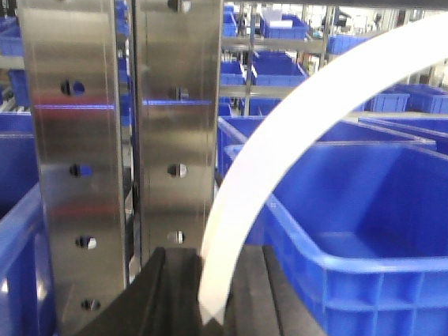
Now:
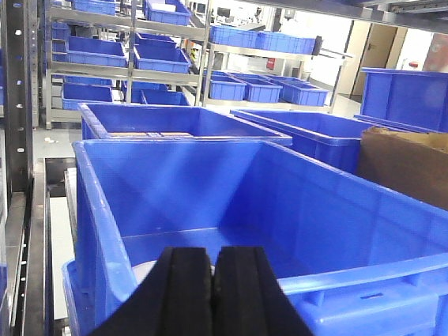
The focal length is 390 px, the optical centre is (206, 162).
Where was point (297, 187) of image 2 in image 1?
[447, 192]
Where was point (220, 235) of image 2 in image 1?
[359, 241]
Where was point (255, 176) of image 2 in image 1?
[396, 182]
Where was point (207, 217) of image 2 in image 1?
[343, 222]
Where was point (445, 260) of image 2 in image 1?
out of view
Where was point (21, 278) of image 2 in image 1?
hidden
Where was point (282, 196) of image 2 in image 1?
[429, 201]
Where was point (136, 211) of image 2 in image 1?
hidden
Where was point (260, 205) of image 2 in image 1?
[402, 211]
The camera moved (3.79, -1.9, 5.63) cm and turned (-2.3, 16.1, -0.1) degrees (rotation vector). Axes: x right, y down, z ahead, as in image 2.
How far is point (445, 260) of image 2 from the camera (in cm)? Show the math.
Match in image 1: out of view, so can't triangulate
Depth ≈ 28.3 cm
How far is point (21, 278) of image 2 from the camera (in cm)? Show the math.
Match in image 1: hidden, so can't triangulate
Depth ≈ 55.5 cm
